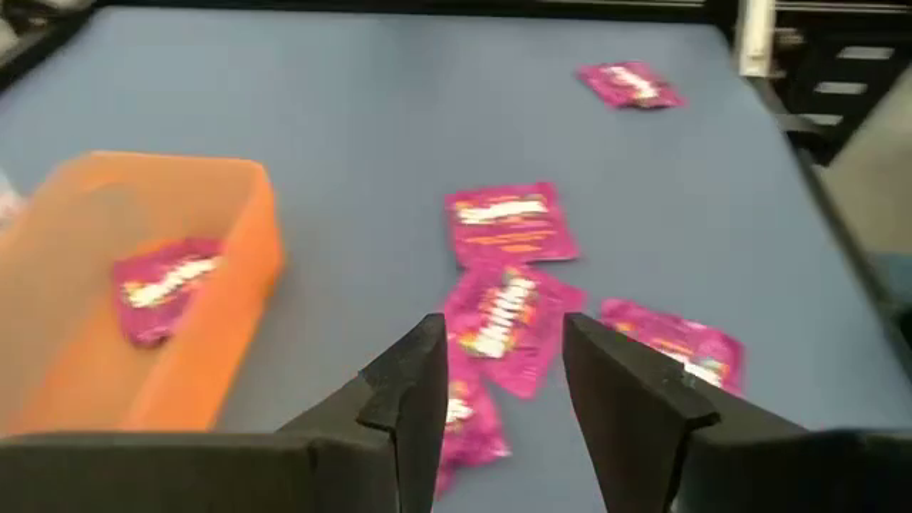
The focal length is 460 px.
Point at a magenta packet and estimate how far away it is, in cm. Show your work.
Location: (508, 221)
Endpoints: (451, 230), (565, 219)
Apparent size = sqrt((565 - 451)^2 + (230 - 219)^2) = 115 px
True size: about 8.1 cm
Depth = focal length * true size / apparent size = 460 * 8.1 / 115 = 32.4 cm
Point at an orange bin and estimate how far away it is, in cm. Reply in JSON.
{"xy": [121, 204], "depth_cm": 29.5}
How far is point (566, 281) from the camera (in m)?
0.296
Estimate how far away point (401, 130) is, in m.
0.397
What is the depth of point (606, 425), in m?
0.081
